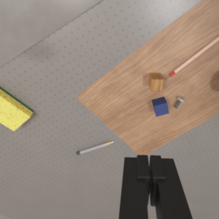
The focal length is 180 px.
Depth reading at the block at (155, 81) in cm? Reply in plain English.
Roughly 37.0 cm.

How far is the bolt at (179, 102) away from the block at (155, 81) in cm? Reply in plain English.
I get 9.9 cm.

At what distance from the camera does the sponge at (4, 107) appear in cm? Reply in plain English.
42.6 cm.

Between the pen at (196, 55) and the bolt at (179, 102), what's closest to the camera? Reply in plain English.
Pretty sure it's the pen.

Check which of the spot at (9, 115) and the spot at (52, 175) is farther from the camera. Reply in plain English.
The spot at (52, 175), by depth.

